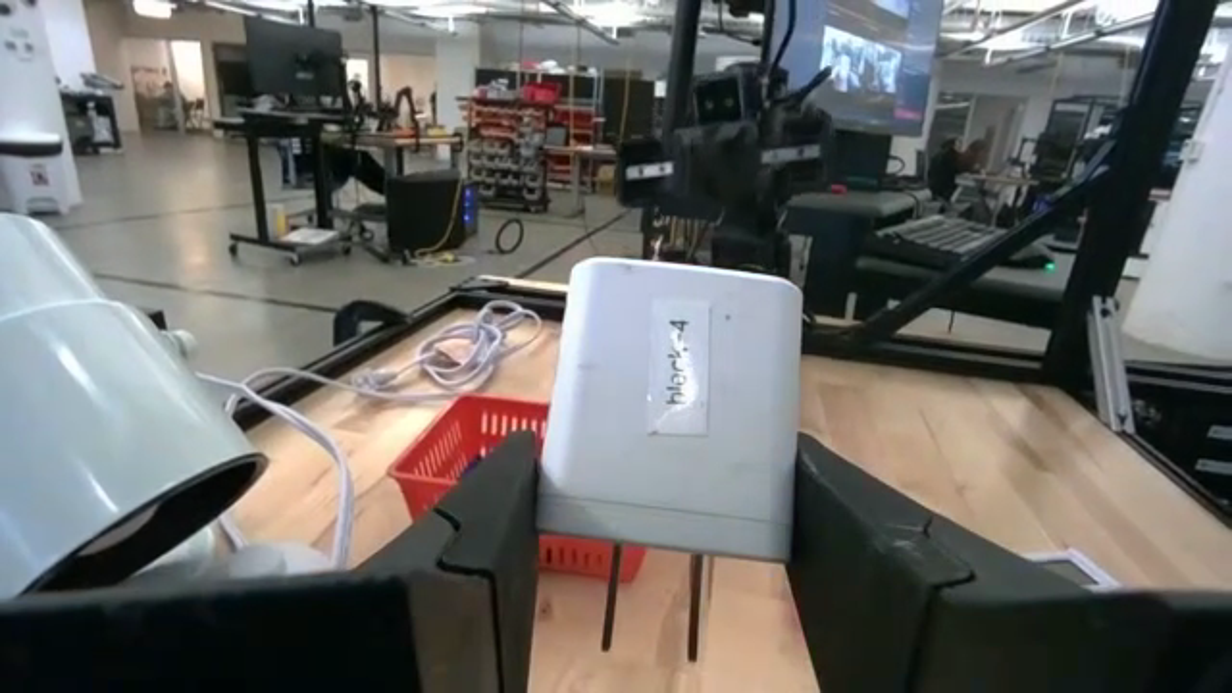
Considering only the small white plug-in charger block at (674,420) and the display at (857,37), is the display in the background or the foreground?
the background
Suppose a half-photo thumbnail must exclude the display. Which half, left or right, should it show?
left
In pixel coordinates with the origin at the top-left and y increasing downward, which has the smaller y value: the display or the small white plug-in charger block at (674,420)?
the display
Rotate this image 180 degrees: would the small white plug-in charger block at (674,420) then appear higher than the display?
yes
